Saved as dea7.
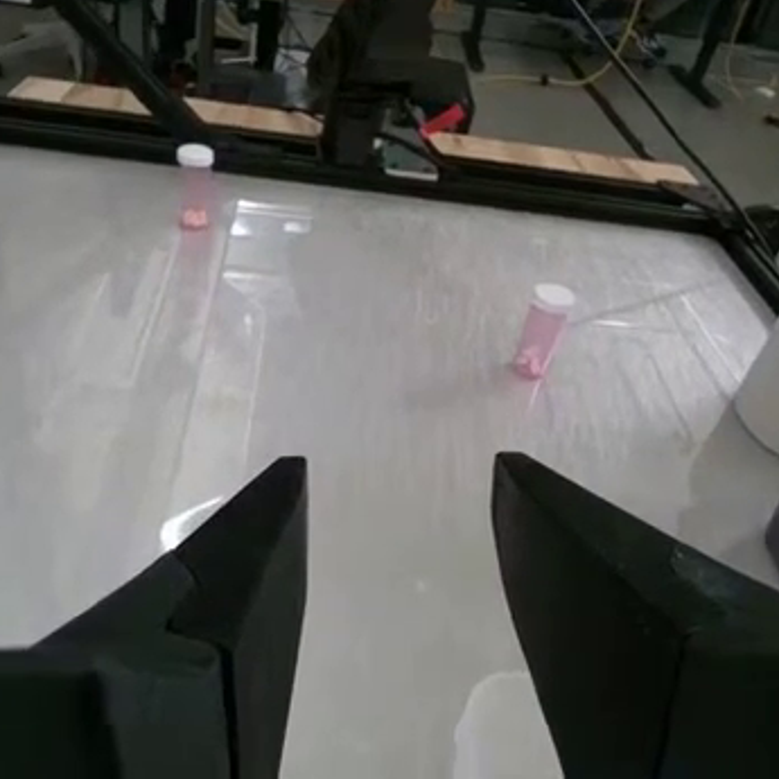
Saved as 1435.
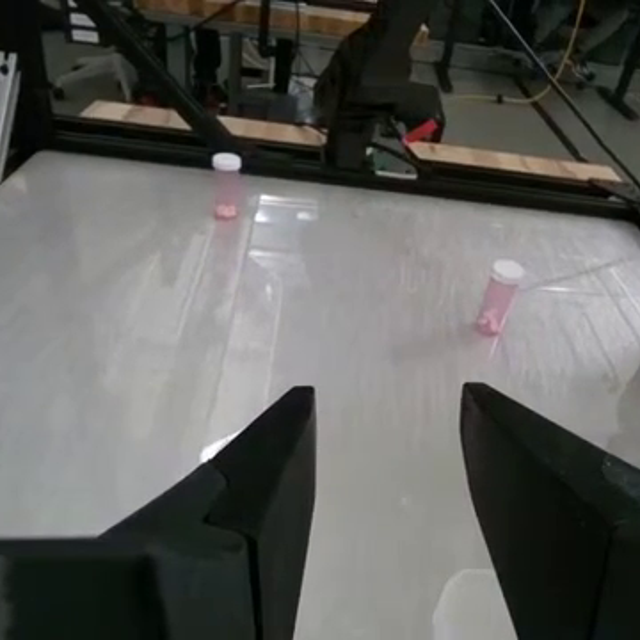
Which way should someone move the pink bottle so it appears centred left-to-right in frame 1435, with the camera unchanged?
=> left
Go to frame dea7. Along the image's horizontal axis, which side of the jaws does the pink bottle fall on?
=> right
